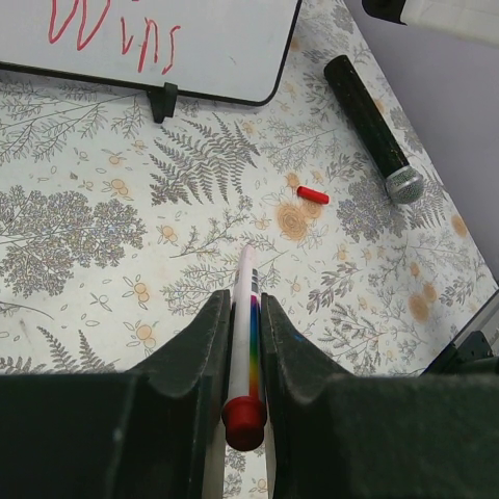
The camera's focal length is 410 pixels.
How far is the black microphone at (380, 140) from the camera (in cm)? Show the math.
True size ~ 23.1 cm
Edges: (335, 57), (413, 201)
Size in the image = sqrt((413 - 335)**2 + (201 - 57)**2) = 164 px
Depth = focal length * true size / size in the image = 410 * 23.1 / 164 = 57.8 cm
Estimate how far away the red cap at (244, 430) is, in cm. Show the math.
True size ~ 1.1 cm
Edges: (244, 396), (244, 450)
Size in the image = 450 - 396 = 54 px
Depth = focal length * true size / size in the image = 410 * 1.1 / 54 = 8.4 cm
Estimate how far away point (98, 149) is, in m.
0.361
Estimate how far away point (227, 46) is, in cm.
39.9
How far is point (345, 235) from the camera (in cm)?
50.5
